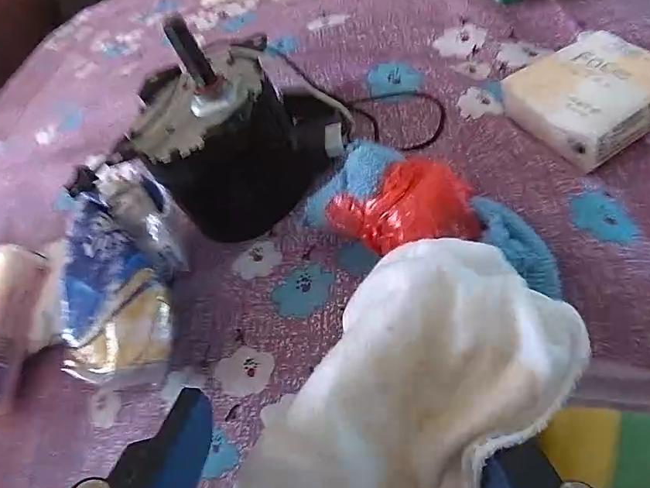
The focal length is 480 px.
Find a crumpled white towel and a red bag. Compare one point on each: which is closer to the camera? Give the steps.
Crumpled white towel: at (400, 436), depth ≈ 9.6 cm
Red bag: at (400, 204), depth ≈ 12.8 cm
Compare the depths: 9.6 < 12.8
Closer: crumpled white towel
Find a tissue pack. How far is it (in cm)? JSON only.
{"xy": [593, 95], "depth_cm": 14.4}
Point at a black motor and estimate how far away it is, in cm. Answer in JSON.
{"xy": [222, 149], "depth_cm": 15.6}
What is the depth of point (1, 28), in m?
1.197
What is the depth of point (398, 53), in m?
0.226
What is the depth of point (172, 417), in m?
0.100
